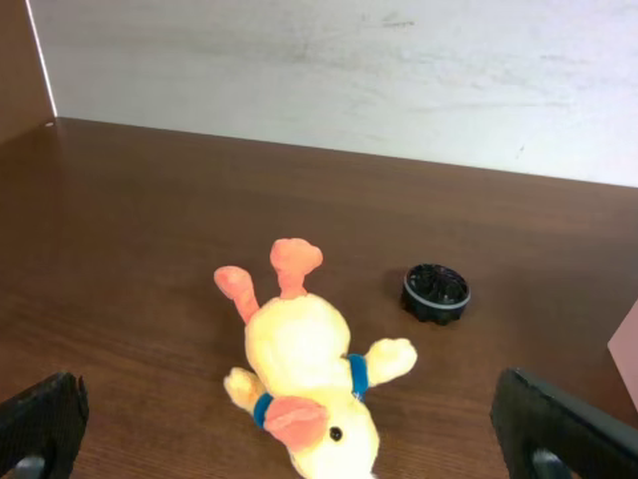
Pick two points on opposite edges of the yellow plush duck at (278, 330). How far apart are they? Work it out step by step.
True size ≈ 14.3 cm
Opposite edges: (218, 269), (375, 428)
Apparent size = √((375 - 218)² + (428 - 269)²) = 223 px
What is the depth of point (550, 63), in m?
0.507
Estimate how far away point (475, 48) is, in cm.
51.8
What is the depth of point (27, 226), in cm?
43.9
